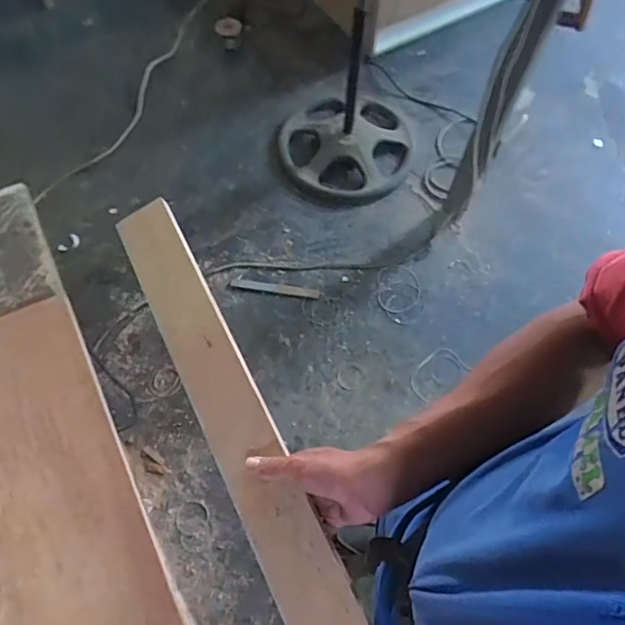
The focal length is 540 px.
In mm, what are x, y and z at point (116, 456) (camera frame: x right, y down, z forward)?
(-222, 162, 605)

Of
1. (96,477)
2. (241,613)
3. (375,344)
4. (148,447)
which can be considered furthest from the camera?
(375,344)

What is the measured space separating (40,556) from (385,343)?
3.605ft

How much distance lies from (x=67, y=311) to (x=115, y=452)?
198mm

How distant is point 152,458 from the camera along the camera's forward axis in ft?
4.511

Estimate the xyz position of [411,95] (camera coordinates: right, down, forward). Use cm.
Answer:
(35.0, -77.0, 189.8)

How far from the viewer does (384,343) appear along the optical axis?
152.4 cm

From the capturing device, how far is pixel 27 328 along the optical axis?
65.8cm

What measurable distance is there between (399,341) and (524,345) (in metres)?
1.075

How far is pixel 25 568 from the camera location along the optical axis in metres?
0.550

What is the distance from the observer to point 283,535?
518 millimetres

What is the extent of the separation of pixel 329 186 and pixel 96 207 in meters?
0.780

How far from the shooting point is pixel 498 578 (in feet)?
1.033

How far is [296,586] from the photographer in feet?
1.655

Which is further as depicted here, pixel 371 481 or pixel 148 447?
pixel 148 447

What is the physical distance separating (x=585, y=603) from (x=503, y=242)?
1559 mm

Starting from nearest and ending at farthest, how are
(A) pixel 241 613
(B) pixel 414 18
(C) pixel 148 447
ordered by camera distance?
1. (A) pixel 241 613
2. (C) pixel 148 447
3. (B) pixel 414 18

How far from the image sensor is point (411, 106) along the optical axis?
1895mm

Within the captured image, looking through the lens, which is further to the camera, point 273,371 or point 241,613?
point 273,371

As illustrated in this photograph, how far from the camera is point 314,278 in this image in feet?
5.328

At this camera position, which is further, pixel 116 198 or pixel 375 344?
pixel 116 198

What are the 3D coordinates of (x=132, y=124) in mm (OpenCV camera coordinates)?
(-646, -678, 1926)

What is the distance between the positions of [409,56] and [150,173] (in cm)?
99.9
